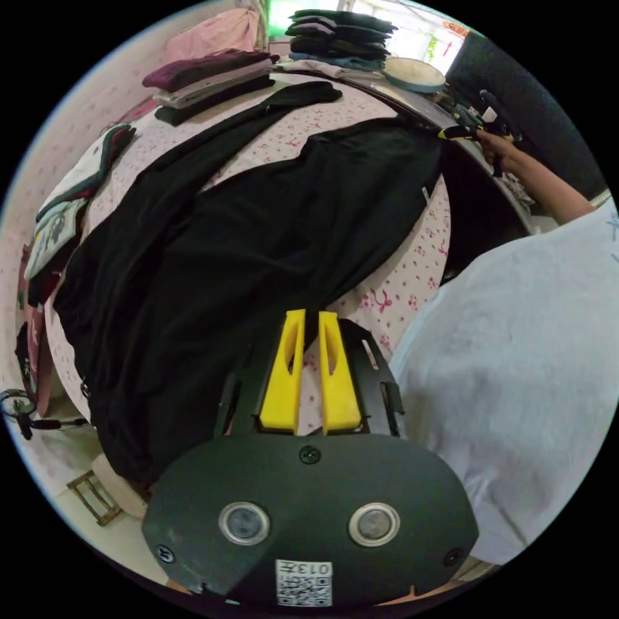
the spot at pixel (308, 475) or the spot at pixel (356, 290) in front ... the spot at pixel (308, 475)
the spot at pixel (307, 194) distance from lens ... 9 inches
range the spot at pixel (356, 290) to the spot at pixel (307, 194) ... 6 inches
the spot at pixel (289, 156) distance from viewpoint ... 9 inches
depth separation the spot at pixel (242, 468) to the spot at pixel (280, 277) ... 6 inches
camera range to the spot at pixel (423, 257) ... 9 inches
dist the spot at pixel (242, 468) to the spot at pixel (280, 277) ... 7 inches
